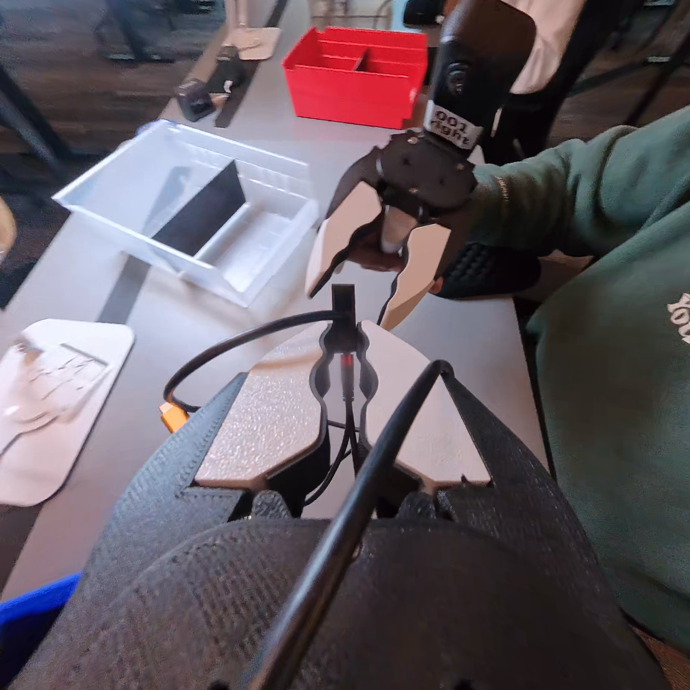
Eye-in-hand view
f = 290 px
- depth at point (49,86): 229cm
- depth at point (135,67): 239cm
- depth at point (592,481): 26cm
